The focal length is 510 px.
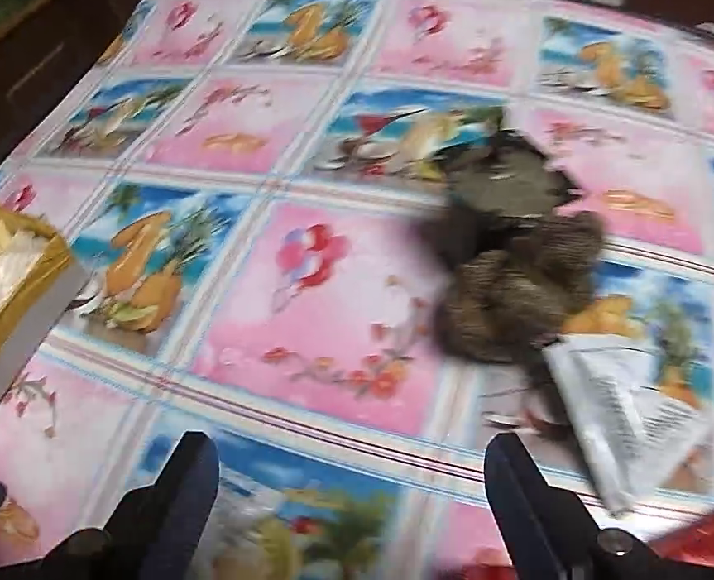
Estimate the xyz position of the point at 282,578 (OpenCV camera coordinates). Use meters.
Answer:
(-0.031, 0.121, 0.188)

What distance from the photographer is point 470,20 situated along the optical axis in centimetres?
43.4

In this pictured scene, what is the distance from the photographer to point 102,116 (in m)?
0.438

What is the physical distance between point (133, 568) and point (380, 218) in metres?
0.257

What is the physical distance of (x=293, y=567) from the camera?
0.191m

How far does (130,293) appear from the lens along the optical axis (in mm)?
292

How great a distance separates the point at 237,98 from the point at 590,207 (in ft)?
0.981

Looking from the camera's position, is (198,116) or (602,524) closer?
(602,524)

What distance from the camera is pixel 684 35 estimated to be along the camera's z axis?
15.98 inches

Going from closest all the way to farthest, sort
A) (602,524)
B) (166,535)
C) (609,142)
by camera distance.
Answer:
(166,535)
(602,524)
(609,142)

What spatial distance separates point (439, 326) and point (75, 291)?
0.744 ft

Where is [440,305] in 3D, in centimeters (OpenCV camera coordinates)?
(4.3, 0.8, 26.2)

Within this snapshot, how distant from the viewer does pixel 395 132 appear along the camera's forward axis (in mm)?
354

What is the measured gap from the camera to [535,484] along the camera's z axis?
0.301 ft

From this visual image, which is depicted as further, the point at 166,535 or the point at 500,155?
the point at 500,155

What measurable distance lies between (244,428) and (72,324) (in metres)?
0.141

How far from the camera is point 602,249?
18.2 cm
